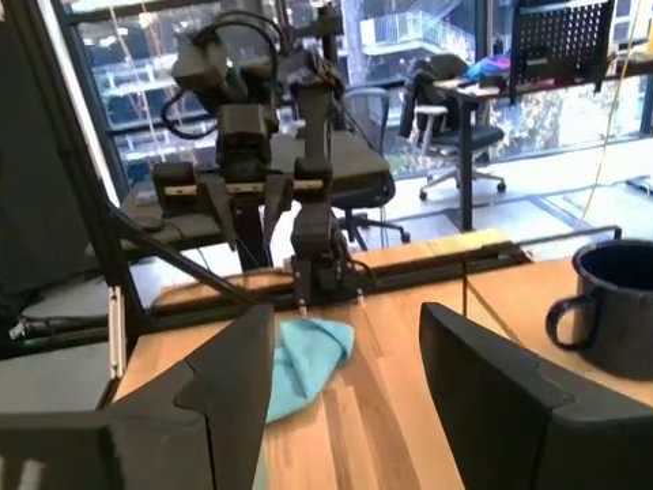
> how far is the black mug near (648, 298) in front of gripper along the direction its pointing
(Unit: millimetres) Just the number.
203
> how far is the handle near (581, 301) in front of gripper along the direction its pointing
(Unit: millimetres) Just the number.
235
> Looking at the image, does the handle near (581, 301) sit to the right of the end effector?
Yes
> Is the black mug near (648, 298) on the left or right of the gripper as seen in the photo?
right
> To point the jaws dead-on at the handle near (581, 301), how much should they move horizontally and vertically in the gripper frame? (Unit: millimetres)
218 right, then 119 down
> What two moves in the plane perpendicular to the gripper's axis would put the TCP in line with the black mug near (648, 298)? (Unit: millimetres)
247 right, then 100 down
